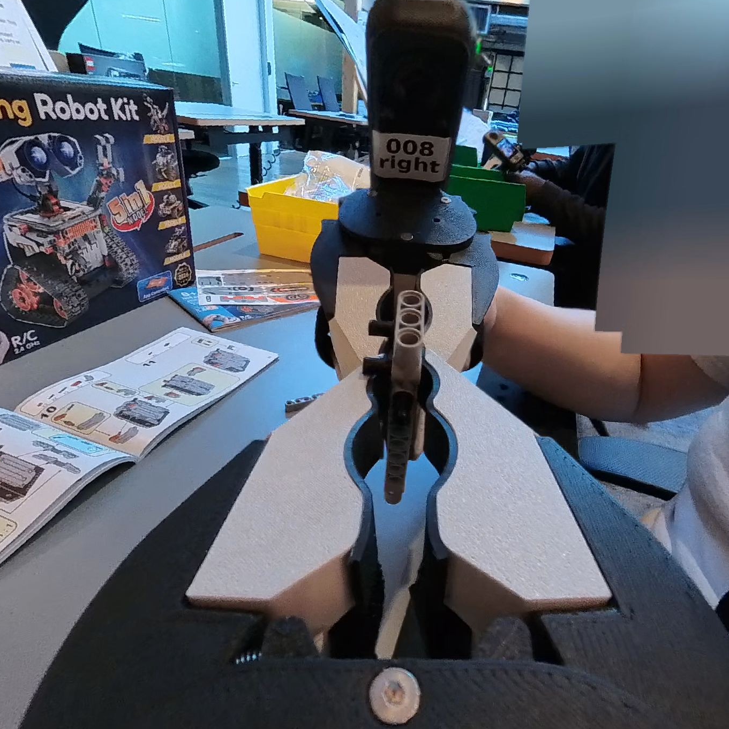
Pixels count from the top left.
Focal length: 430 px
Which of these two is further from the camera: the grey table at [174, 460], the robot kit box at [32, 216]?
My answer is the robot kit box.
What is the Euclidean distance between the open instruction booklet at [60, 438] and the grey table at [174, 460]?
I'd say 7.6 cm.
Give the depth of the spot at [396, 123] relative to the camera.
About 21.2 cm.
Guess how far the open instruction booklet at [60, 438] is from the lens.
Depth: 32.7 cm.
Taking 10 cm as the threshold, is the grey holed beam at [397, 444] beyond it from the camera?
yes
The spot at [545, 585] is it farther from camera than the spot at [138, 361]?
no
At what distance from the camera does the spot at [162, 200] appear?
The camera is 54.6 cm from the spot at [162, 200].
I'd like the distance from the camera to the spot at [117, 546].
I'd estimate 27.3 cm.
